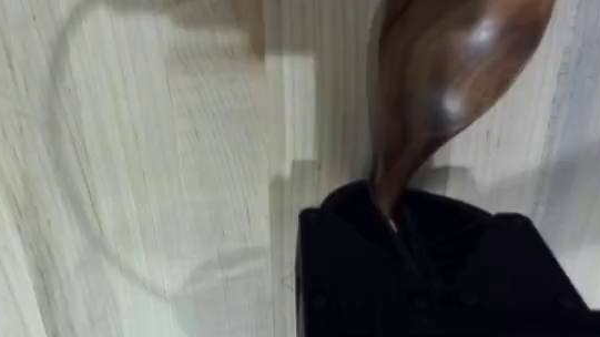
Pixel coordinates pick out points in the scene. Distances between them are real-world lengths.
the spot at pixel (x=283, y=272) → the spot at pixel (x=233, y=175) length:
6 cm
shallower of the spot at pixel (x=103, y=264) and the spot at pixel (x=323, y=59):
the spot at pixel (x=323, y=59)
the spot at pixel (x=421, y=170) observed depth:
21 cm
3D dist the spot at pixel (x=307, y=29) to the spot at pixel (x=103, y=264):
17 cm
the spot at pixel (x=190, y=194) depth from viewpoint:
21 cm
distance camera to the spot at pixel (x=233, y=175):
21 cm
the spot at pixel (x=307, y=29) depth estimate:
19 cm
